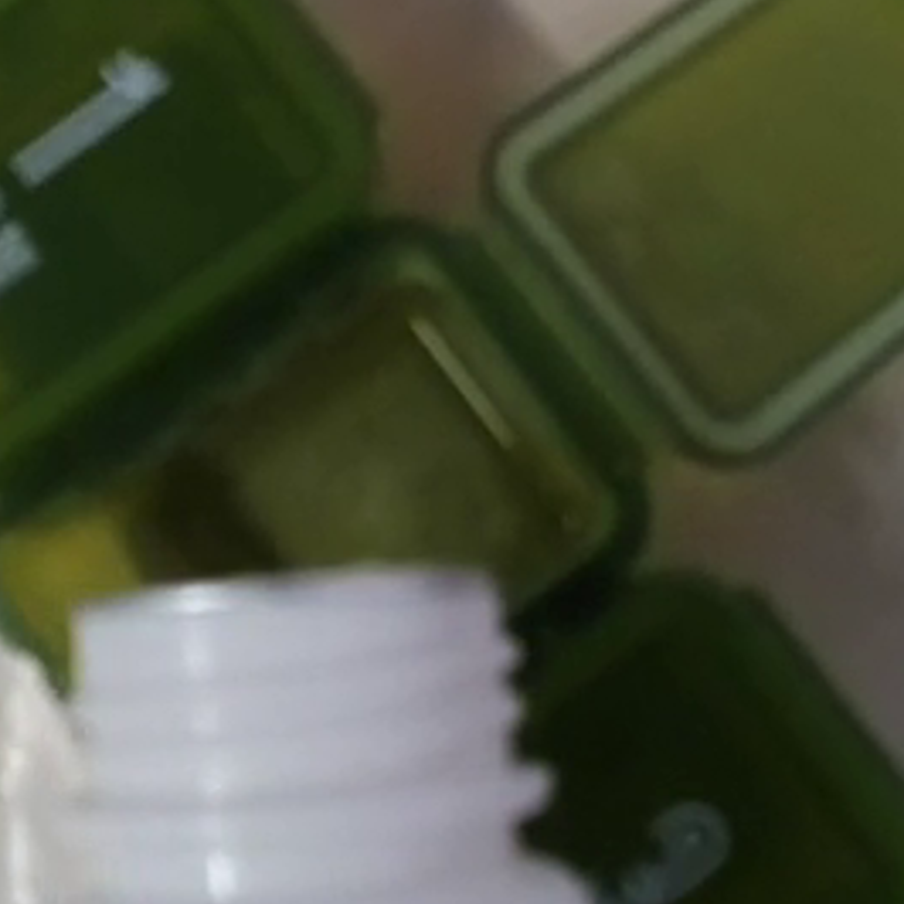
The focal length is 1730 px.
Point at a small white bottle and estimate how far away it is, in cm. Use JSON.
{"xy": [304, 807], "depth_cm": 7.8}
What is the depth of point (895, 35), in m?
0.12
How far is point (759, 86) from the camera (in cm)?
12.0
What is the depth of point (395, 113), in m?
0.14
